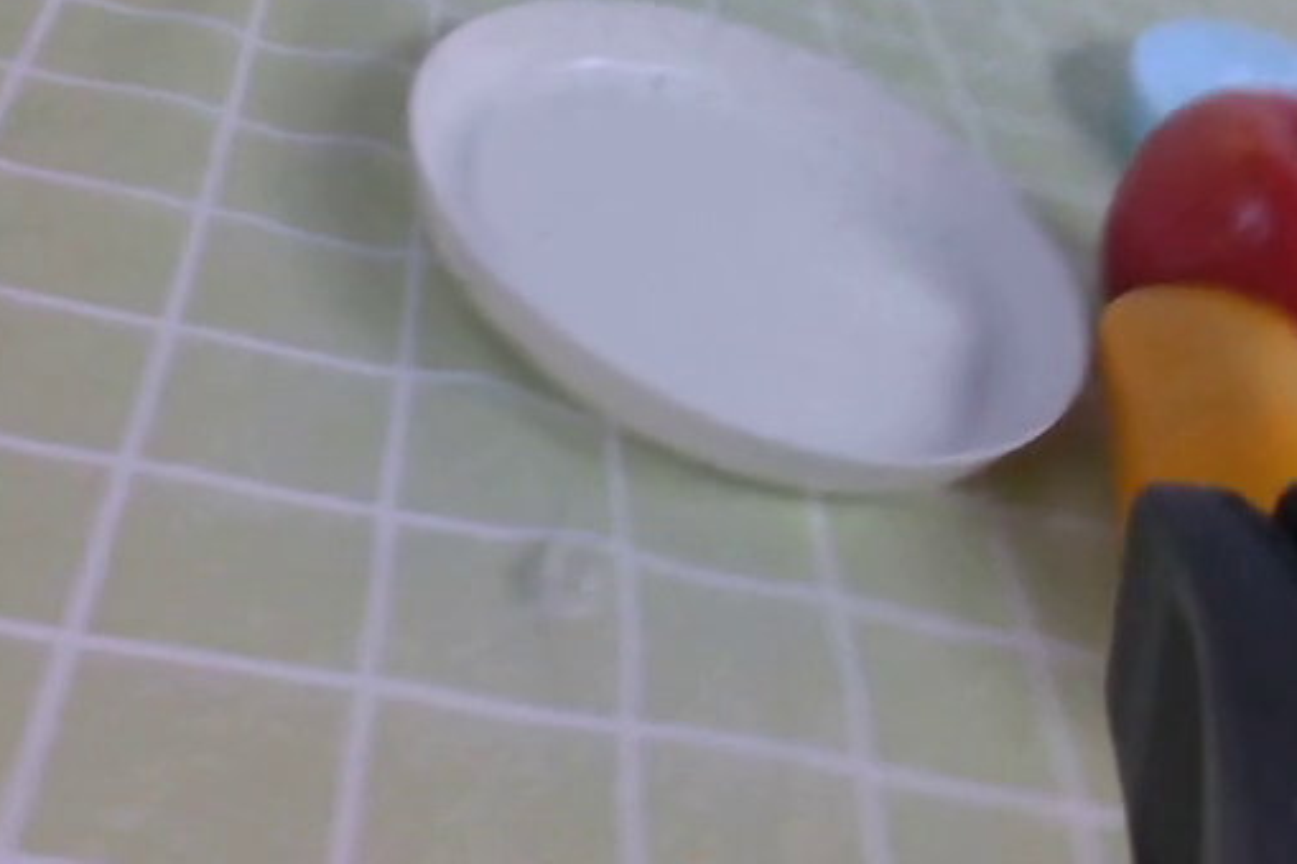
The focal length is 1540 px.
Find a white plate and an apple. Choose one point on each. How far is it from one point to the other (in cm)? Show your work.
White plate: pixel (727, 235), depth ~ 40.8 cm
Apple: pixel (1254, 210), depth ~ 40.1 cm
Difference across the image ~ 13.6 cm
Depth difference = 40.8 - 40.1 = 0.7 cm
Total distance = sqrt(difference across the image**2 + depth difference**2) = sqrt(13.6**2 + 0.7**2) = 13.6 cm
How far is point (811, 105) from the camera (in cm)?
47.2
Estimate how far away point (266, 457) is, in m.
0.291
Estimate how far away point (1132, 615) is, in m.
0.108
